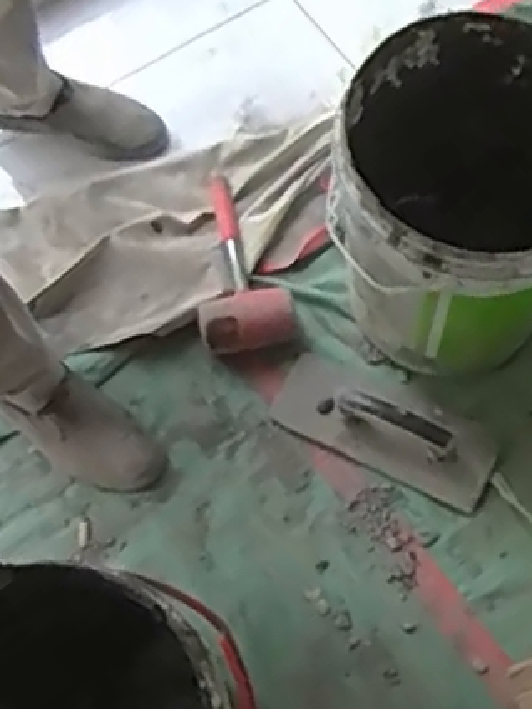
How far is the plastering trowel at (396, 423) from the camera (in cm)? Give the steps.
Opposite edges: (282, 381), (490, 478)
True size ≈ 29.5 cm
Size in pixels = √((490 - 282)² + (478 - 381)²) = 230 px
Focal length ≈ 990 px
Distance from the camera = focal length × true size / size in pixels = 990 × 29.5 / 230 = 127.0 cm
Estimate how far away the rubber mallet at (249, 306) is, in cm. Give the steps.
Opposite edges: (215, 175), (256, 352)
True size ≈ 25.2 cm
Size in pixels = √((256 - 215)² + (352 - 175)²) = 182 px
Distance from the camera = focal length × true size / size in pixels = 990 × 25.2 / 182 = 137.1 cm
